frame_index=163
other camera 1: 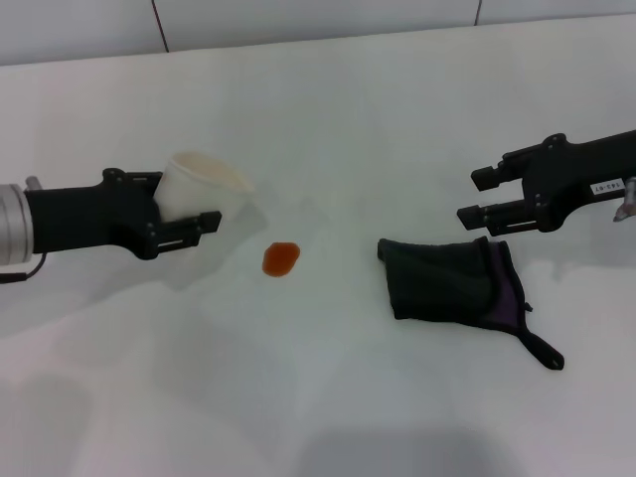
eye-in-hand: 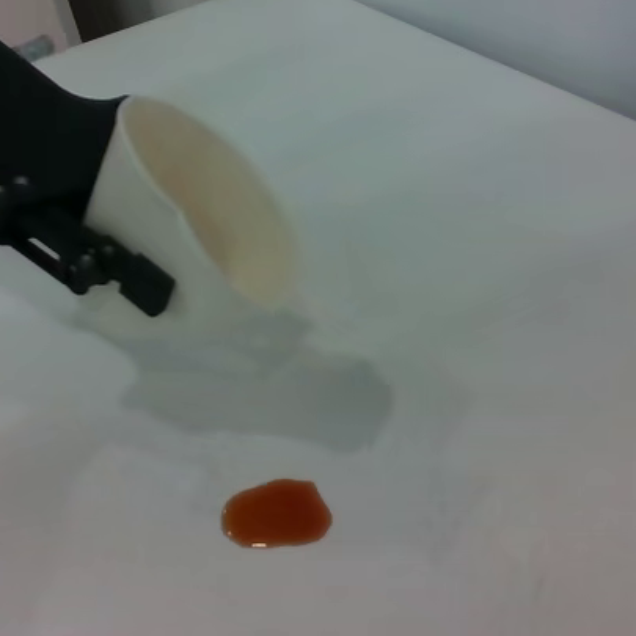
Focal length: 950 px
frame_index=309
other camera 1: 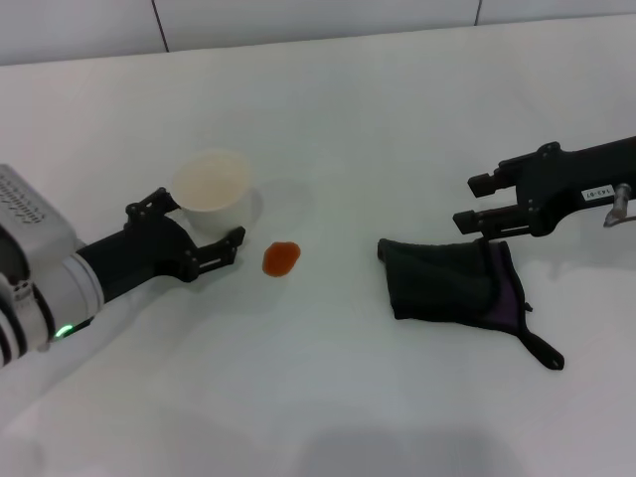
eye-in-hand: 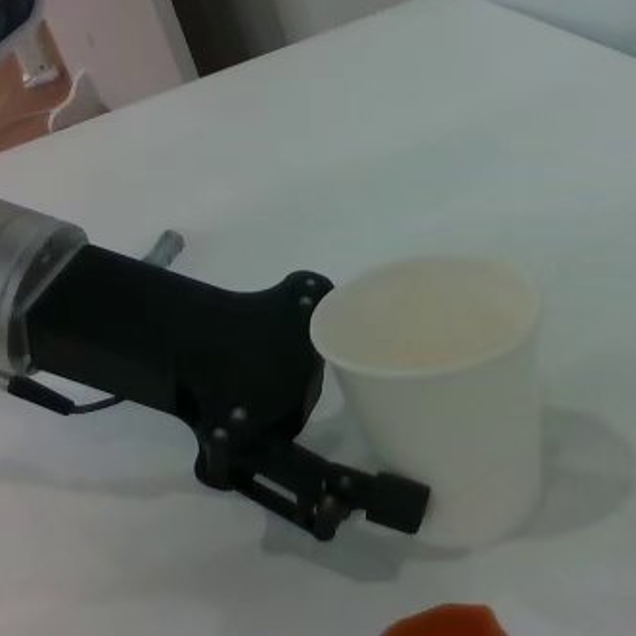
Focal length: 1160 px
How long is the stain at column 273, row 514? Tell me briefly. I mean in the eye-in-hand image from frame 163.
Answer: The estimated length of the stain at column 273, row 514 is 4.3 centimetres.
